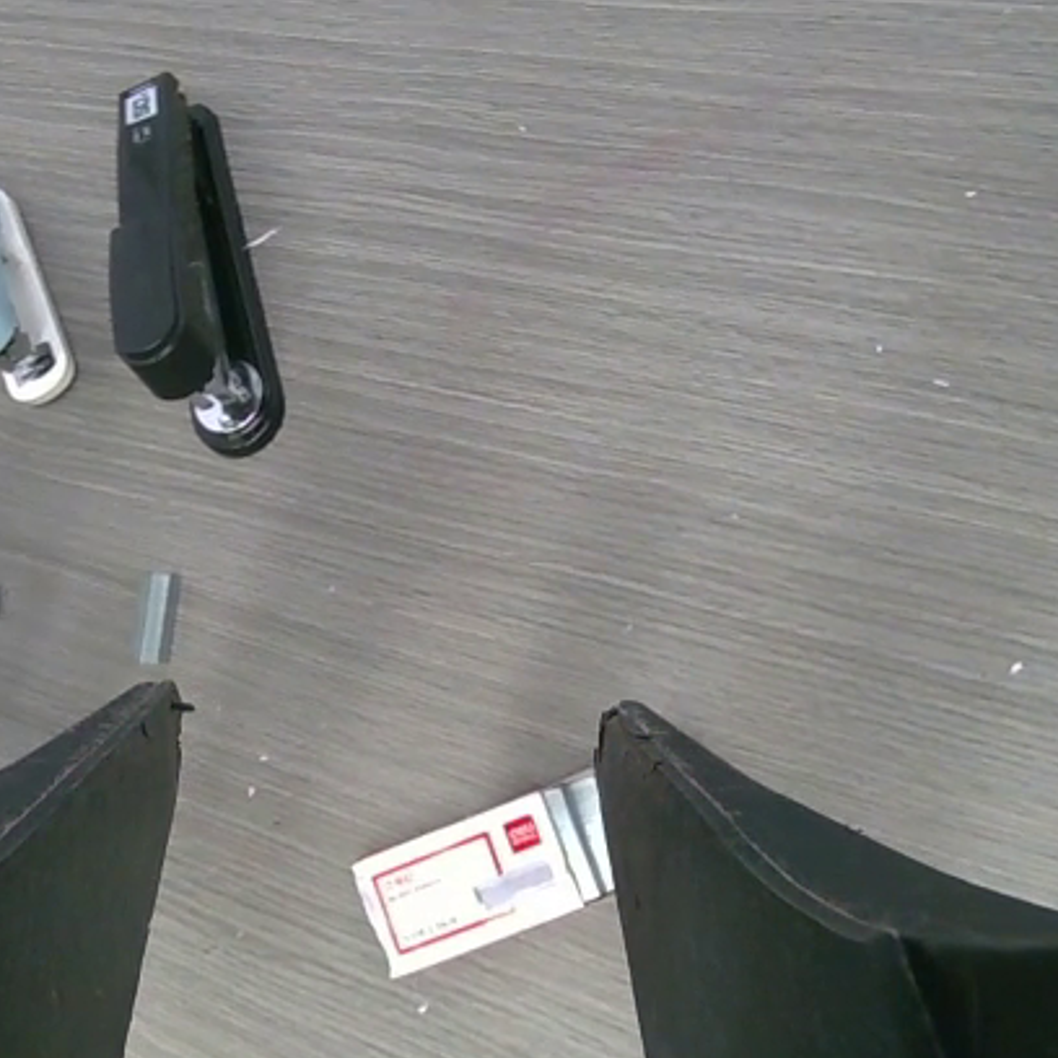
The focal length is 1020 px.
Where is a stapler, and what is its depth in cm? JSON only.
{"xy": [188, 322], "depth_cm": 33.1}
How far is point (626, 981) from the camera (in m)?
0.315
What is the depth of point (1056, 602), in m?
0.296
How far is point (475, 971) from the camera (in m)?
0.330
